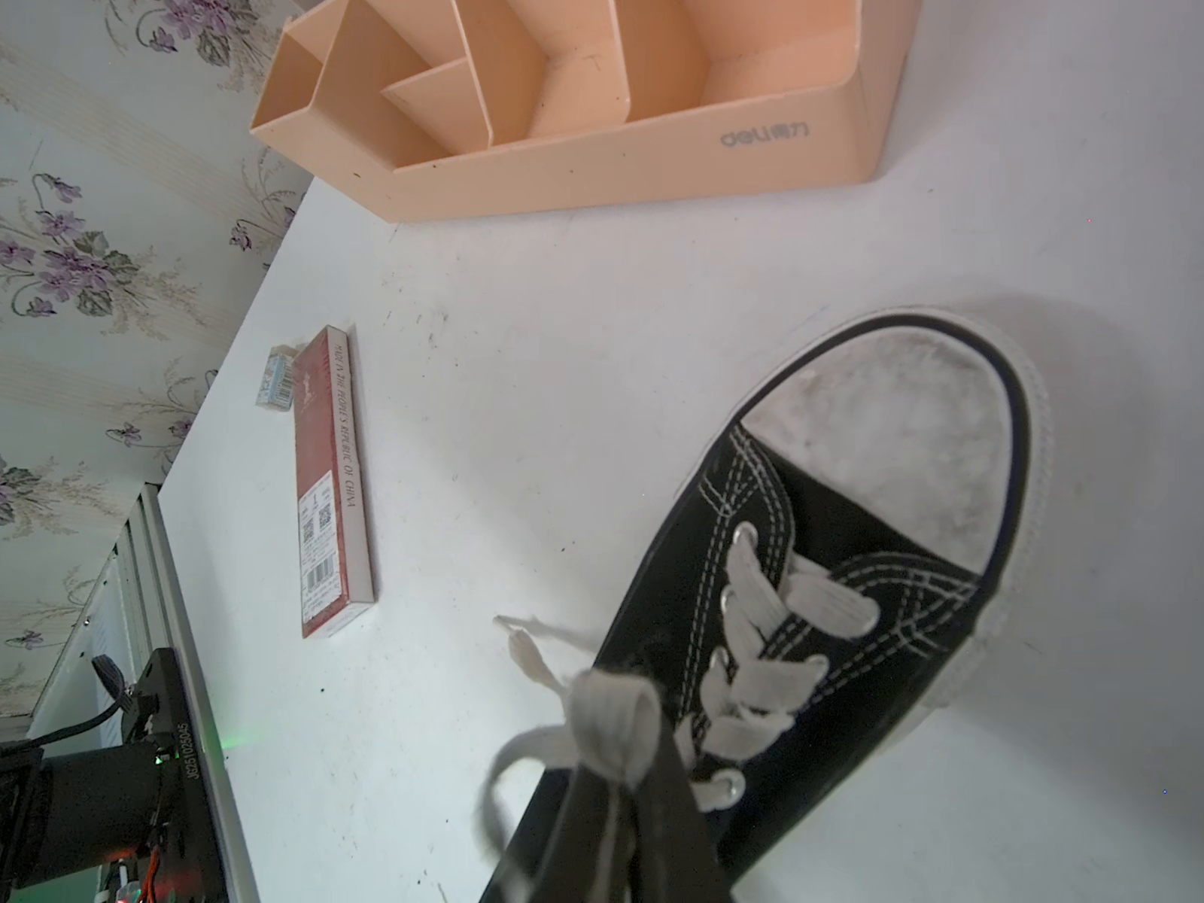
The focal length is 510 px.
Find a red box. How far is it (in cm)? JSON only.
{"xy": [335, 562], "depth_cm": 27.8}
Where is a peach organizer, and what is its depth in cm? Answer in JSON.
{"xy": [451, 107], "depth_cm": 26.4}
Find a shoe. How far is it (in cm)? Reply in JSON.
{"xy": [812, 612], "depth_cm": 12.0}
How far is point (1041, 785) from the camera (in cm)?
12.3
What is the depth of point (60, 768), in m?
0.300
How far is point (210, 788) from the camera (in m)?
0.324
